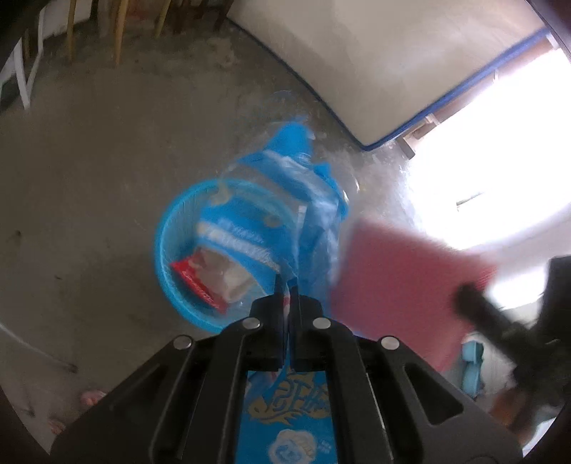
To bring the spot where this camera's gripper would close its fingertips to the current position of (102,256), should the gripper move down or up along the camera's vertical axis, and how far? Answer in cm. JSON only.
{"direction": "down", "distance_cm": 3.3}

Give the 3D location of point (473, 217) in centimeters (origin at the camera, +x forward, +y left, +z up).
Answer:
(169.5, -196.4, 10.0)

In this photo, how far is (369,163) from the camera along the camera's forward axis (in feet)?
3.403

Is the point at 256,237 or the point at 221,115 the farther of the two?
the point at 221,115

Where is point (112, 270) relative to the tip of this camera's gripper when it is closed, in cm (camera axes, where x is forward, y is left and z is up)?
(24.5, 39.3, -6.1)

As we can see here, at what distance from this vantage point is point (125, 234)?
416 mm

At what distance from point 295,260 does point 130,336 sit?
46.9 cm

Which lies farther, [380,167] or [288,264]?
[380,167]

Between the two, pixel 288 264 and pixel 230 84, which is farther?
pixel 230 84

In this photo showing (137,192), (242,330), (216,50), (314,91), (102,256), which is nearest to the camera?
(242,330)

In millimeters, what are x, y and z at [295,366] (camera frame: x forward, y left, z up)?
(69, -3, -51)

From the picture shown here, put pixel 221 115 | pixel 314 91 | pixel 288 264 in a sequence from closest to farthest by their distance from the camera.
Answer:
pixel 288 264, pixel 221 115, pixel 314 91

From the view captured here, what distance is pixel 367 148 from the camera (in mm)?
1046

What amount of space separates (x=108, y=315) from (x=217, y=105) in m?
0.731

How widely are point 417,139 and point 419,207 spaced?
856mm

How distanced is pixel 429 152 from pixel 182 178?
7.026 ft

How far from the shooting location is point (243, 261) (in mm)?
130

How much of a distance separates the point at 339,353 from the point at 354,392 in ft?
0.058

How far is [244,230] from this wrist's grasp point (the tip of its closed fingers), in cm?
4.2

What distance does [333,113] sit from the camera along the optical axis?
1.037 metres

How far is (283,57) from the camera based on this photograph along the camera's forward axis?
3.181 ft

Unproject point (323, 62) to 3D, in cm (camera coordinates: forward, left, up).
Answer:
(88.6, -18.8, 84.4)

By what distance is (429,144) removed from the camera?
171.5 cm

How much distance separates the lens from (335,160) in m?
0.894

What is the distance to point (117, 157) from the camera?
1.472ft

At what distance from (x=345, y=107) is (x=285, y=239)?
3.588 ft

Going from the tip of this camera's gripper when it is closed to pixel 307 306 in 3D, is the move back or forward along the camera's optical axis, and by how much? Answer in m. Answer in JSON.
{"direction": "back", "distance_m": 0.035}
